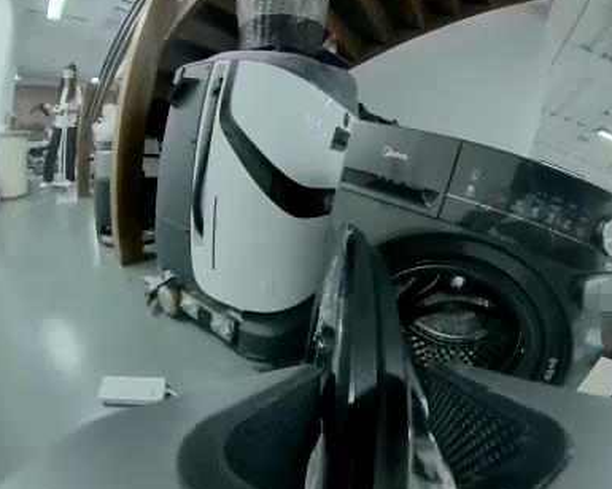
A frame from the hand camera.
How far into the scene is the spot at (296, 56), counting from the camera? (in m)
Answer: 0.633 meters
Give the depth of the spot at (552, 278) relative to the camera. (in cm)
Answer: 24.4 centimeters
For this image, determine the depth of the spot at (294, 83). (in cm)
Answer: 62.0 centimeters
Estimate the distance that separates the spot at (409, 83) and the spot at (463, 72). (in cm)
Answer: 41.2 centimeters
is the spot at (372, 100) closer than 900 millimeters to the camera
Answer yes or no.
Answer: No
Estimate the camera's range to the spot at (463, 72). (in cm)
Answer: 124.7 centimeters
